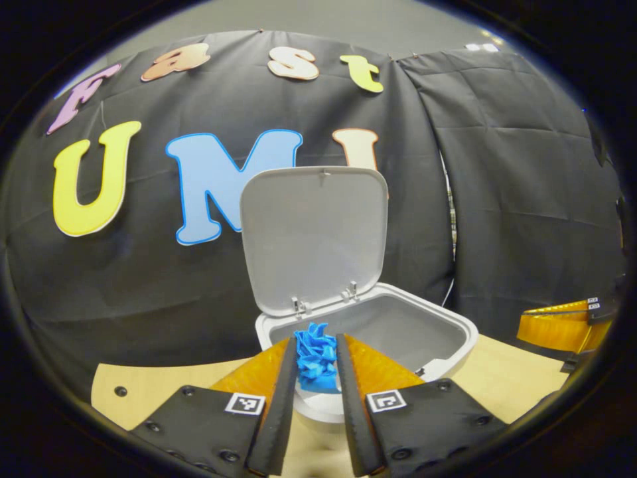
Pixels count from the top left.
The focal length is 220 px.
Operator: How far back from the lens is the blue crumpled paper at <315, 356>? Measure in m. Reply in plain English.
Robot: Relative to the camera, the blue crumpled paper at <315, 356> sits at a depth of 0.115 m.
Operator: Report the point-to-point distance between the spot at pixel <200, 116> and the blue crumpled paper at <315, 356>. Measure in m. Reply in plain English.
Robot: As the crow flies, the spot at pixel <200, 116> to the blue crumpled paper at <315, 356> is 0.654 m.
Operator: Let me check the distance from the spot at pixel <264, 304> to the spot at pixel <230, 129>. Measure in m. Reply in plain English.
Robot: The spot at pixel <264, 304> and the spot at pixel <230, 129> sit about 0.528 m from each other.
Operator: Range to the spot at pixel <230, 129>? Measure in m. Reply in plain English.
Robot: In camera coordinates, the spot at pixel <230, 129> has a depth of 0.480 m.
